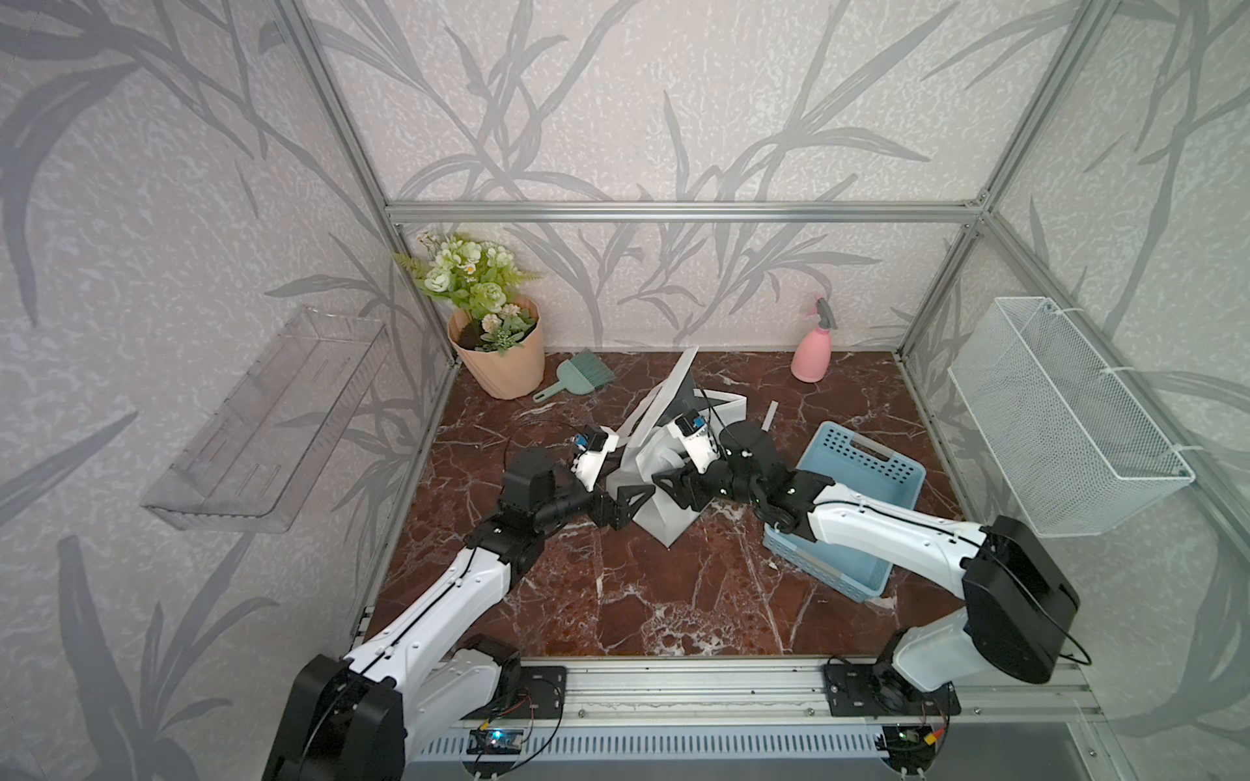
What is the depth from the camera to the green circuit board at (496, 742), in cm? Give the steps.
Opposite edges: (469, 742), (523, 742)
True size: about 7.8 cm
Size in pixels = 523 - 469 = 54 px
Focal length: about 480 px
Depth = focal length * true size / size in pixels = 480 * 7.8 / 54 = 69.3 cm
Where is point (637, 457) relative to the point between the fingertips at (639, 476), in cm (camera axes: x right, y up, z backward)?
-0.2, 3.4, 2.5
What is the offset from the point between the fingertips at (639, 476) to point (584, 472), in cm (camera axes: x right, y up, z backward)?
-7.9, 2.0, 7.7
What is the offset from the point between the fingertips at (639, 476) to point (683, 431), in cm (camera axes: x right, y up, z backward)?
6.9, 7.9, 6.3
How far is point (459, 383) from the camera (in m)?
1.175
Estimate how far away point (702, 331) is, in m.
1.230
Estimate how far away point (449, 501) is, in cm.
96.8
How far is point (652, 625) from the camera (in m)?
0.820
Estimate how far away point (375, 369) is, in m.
0.757
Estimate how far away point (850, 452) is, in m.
0.995
